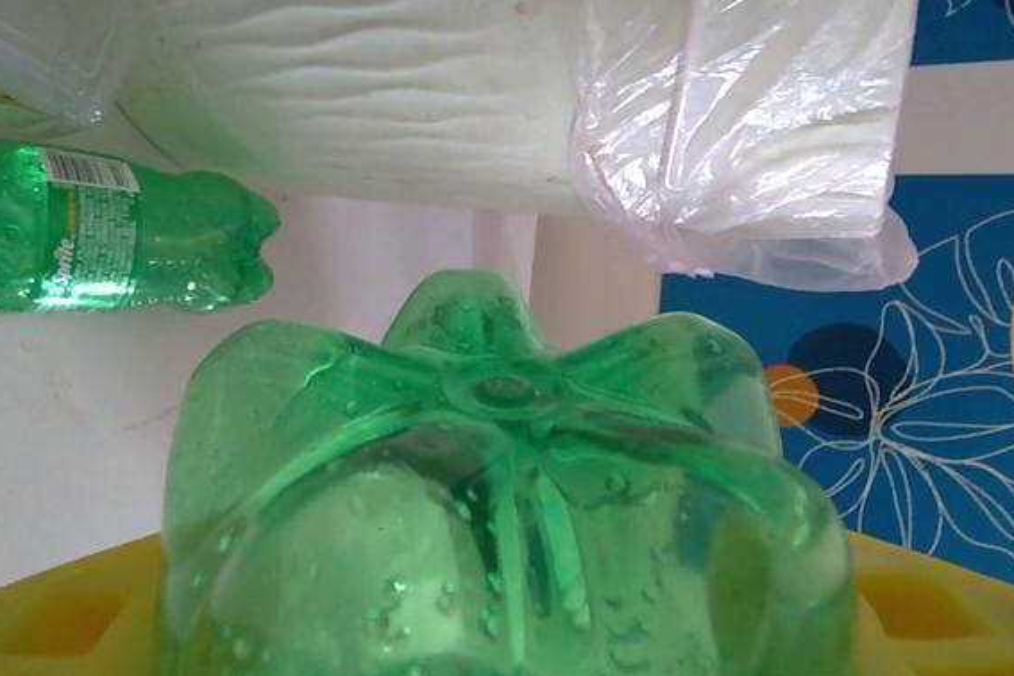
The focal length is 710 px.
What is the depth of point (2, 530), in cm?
27.3
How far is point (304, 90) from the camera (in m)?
0.252
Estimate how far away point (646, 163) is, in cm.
21.2
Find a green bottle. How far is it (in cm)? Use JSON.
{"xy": [16, 226], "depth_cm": 22.3}
